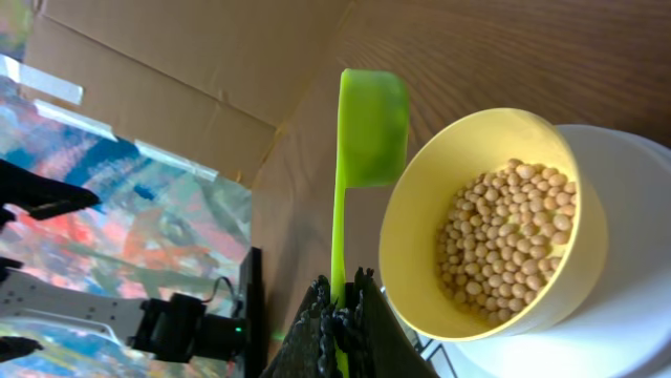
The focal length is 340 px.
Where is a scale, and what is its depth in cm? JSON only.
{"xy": [609, 341], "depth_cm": 13.7}
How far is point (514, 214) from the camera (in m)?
0.185
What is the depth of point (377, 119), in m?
0.114
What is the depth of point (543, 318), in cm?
13.7
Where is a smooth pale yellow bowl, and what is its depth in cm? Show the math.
Location: (499, 134)
Edges: (380, 238), (602, 208)
Size in the image = √((602 - 380)² + (238 - 208)²) = 224 px
True size ≈ 11.5 cm
Distance from the camera = focal length × true size / size in the image = 340 × 11.5 / 224 = 17.5 cm
